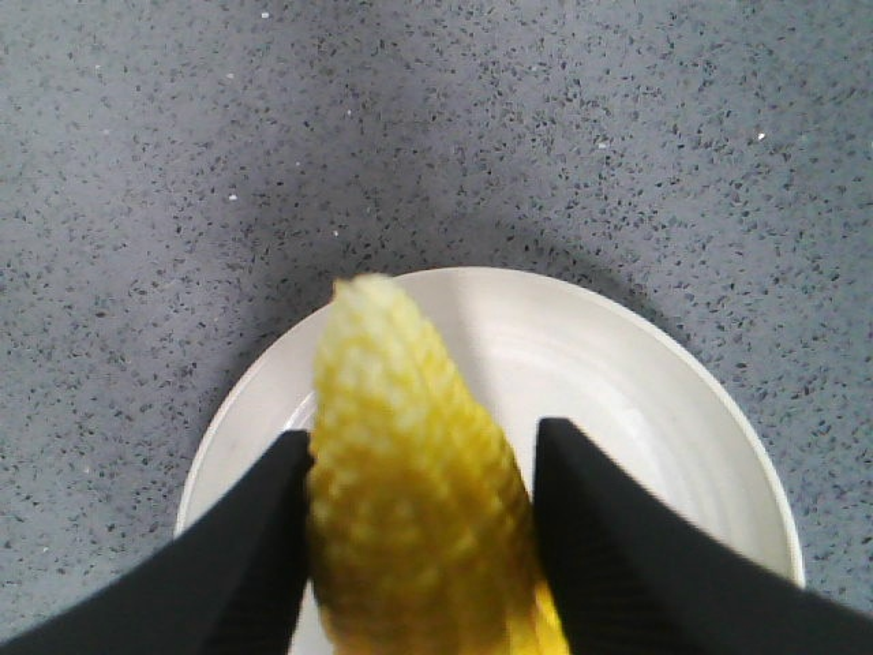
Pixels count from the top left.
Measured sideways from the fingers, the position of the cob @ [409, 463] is 0.2 cm left.
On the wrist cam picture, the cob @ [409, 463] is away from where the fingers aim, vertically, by 1.5 cm up.
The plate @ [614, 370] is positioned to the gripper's right.
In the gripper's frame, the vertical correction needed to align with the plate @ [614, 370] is 3.4 cm down.
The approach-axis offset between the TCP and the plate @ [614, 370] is 10.0 cm.
